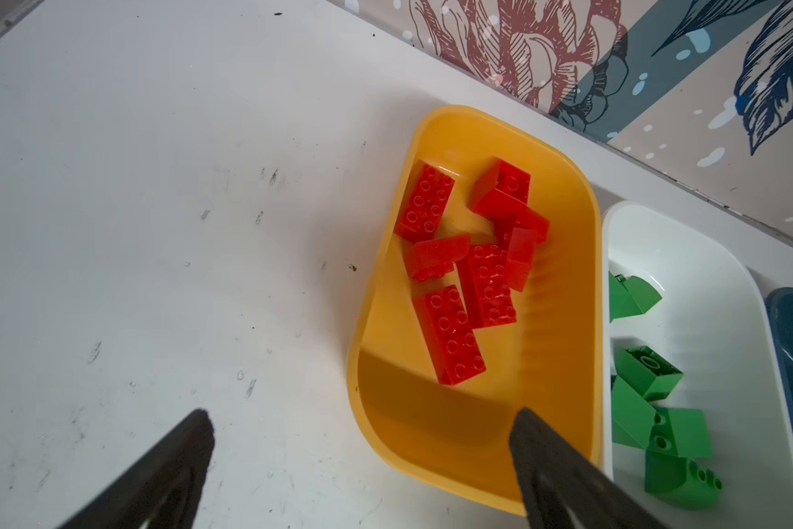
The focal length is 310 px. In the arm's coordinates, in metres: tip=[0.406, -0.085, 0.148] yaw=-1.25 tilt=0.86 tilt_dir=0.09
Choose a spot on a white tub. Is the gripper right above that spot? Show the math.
White tub: pixel (704, 282)
Where the gripper would land: (306, 394)
Gap right in the picture ≈ 0.359 m
Gap up in the picture ≈ 0.083 m
Picture right, in the arm's axes = (cos(yaw), sin(yaw)) = (cos(-1.25), sin(-1.25)) = (0.315, -0.949)
Picture up, in the arm's axes = (-sin(yaw), cos(yaw)) = (0.949, 0.315)
Move = gap right · picture right + gap up · picture up = 0.359 · (0.315, -0.949) + 0.083 · (0.949, 0.315) = (0.192, -0.315) m
New position = tip + move = (0.406, -0.085) + (0.192, -0.315) = (0.598, -0.400) m
Distance to move = √(0.192² + (-0.315)²) = 0.369 m
Lined up (within 0.02 m)? 0.369 ≥ 0.02, so no
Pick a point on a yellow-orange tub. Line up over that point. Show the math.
Yellow-orange tub: pixel (445, 435)
Where the gripper would land: (306, 394)
Gap right in the picture ≈ 0.101 m
Gap up in the picture ≈ -0.028 m
Picture right, in the arm's axes = (cos(yaw), sin(yaw)) = (cos(-1.25), sin(-1.25)) = (0.315, -0.949)
Picture up, in the arm's axes = (-sin(yaw), cos(yaw)) = (0.949, 0.315)
Move = gap right · picture right + gap up · picture up = 0.101 · (0.315, -0.949) + (-0.028) · (0.949, 0.315) = (0.005, -0.105) m
New position = tip + move = (0.406, -0.085) + (0.005, -0.105) = (0.411, -0.190) m
Distance to move = √(0.005² + (-0.105)²) = 0.105 m
Lined up before the move (within 0.02 m)? 0.105 ≥ 0.02, so no
